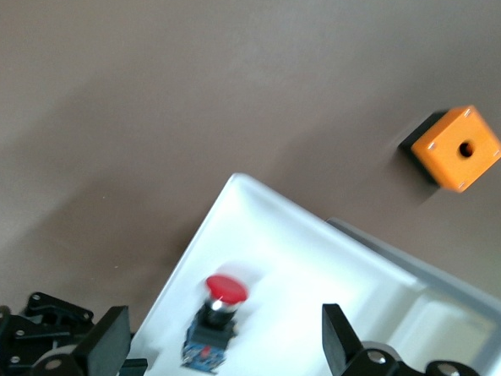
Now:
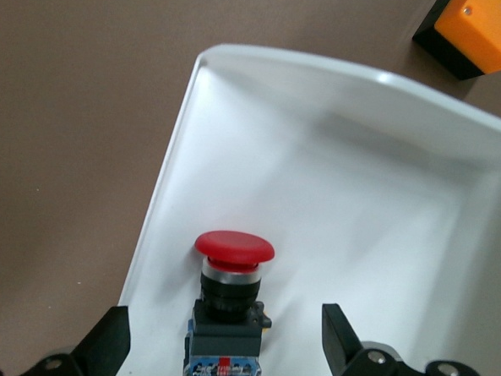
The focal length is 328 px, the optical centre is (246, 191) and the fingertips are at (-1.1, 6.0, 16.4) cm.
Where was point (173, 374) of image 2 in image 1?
[175, 348]
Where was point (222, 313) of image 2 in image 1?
[212, 322]
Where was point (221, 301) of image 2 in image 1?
[212, 316]
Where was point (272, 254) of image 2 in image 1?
[247, 295]
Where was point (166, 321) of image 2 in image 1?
[177, 318]
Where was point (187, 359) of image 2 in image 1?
[186, 342]
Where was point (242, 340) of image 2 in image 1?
[219, 340]
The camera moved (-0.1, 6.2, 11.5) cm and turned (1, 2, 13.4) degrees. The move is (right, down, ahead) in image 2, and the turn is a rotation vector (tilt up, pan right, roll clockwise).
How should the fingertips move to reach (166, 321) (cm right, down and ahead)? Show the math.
Same point in image 1: (177, 318)
Lens distortion: small
With the camera's turn undone = (177, 318) rotated by (-1, -2, -13.4) degrees = (197, 340)
Parallax in x = 197 − 166 = 31 px
Pixels from centre = 197 − 246 = -49 px
Depth = (focal length × move right − pixels from centre × move ahead) / parallax = (328 × (-0.1) − (-49) × 11.5) / 31 = (-32.8 − (-563.5)) / 31 = 530.7 / 31 = 17.1 cm
Right of the camera = (x − centre x) × depth / focal length = (166 − 246) × 17.1 / 328 = -4.2 cm
Down from the camera = (y − centre y) × depth / focal length = (321 − 191) × 17.1 / 328 = 6.8 cm
Offset = (right, down, depth) − fingertips = (-4.2, 6.8, 17.1) − (-1.1, 6.0, 16.4) = (-3.1, 0.8, 0.7) cm
Between the fingers? maybe
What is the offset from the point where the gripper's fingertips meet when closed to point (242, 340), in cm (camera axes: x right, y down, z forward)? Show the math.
Same point in image 1: (219, 340)
Lens distortion: small, but the shift is too small to rely on once the turn is undone
Estimated depth ≈ 14.8 cm
Right of the camera = (x − centre x) × depth / focal length = (242 − 246) × 14.8 / 328 = -0.2 cm
Down from the camera = (y − centre y) × depth / focal length = (340 − 191) × 14.8 / 328 = 6.7 cm
Offset = (right, down, depth) − fingertips = (-0.2, 6.7, 14.8) − (-1.1, 6.0, 16.4) = (0.9, 0.7, -1.6) cm
Between the fingers? yes
